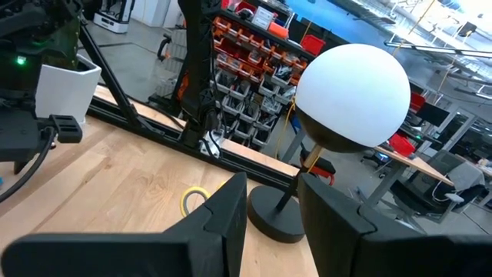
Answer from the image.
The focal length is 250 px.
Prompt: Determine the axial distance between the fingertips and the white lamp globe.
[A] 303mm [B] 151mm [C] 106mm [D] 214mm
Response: A

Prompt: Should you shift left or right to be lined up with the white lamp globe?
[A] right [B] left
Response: A

